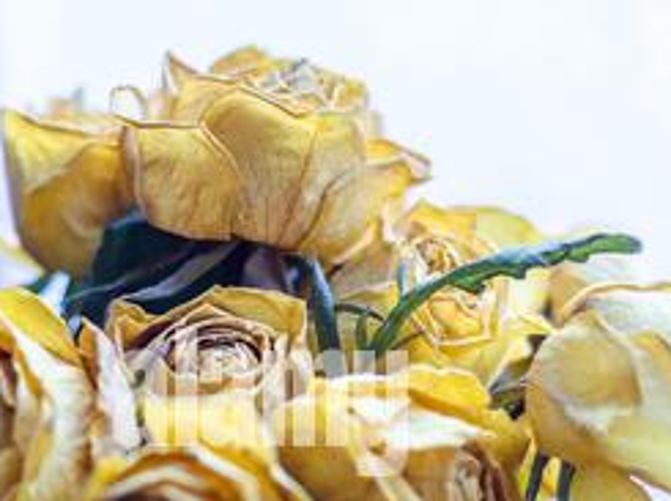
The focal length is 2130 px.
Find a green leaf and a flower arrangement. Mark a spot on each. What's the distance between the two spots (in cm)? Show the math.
Green leaf: pixel (499, 269), depth ≈ 44.0 cm
Flower arrangement: pixel (256, 461), depth ≈ 39.2 cm
Offset in the image plane ≈ 6.4 cm
Depth offset = 44.0 - 39.2 = 4.8 cm
Straight-line distance = √(offset in the image plane² + depth offset²) = √(6.4² + 4.8²) = 8.0 cm
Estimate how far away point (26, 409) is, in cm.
40.1
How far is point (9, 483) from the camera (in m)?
0.40
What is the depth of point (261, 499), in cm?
38.9
